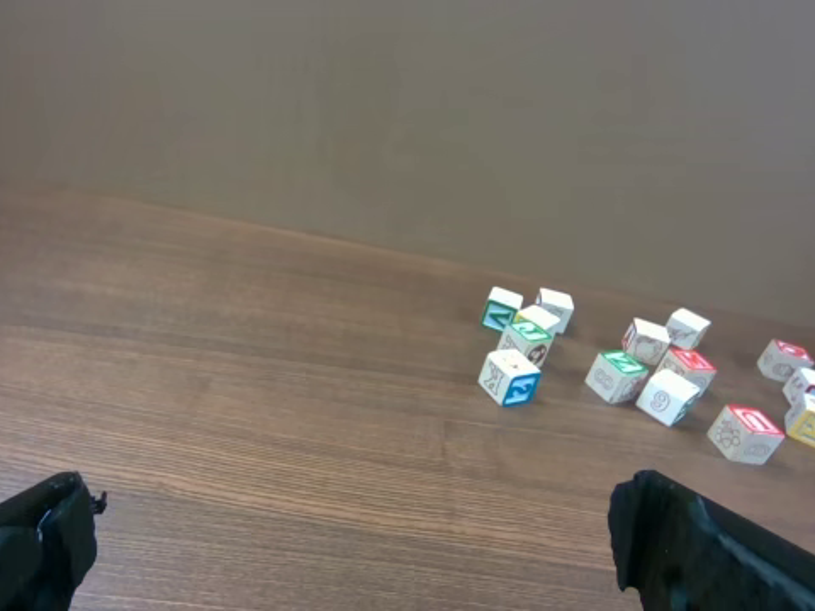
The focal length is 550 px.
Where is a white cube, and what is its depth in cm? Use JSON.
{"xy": [671, 392], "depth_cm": 42.5}
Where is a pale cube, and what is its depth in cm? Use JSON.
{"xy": [508, 381], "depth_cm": 40.2}
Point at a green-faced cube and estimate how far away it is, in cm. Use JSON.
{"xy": [618, 372], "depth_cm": 43.6}
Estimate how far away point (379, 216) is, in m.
0.614
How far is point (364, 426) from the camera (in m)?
0.367
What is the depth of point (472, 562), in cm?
29.2
